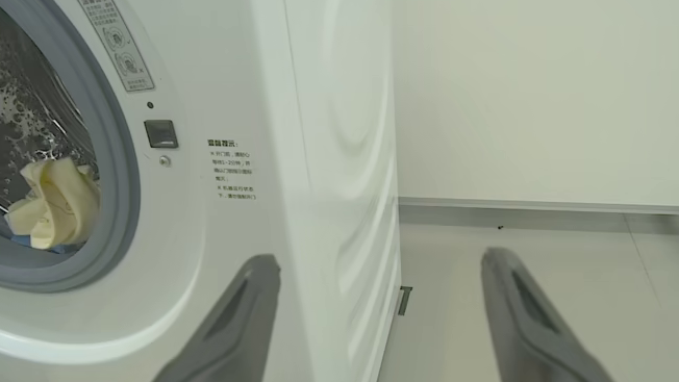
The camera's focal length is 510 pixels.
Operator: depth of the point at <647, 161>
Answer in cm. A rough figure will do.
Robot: 94 centimeters or so.
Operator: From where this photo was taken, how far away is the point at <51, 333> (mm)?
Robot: It's roughly 553 millimeters from the lens.
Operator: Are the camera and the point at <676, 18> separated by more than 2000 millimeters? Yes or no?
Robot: no
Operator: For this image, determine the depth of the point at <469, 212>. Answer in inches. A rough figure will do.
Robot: About 45 inches.
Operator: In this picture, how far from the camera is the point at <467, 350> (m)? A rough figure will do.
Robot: That's 0.78 meters.
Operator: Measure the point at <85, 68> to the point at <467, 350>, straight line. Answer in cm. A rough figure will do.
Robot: Around 64 centimeters.
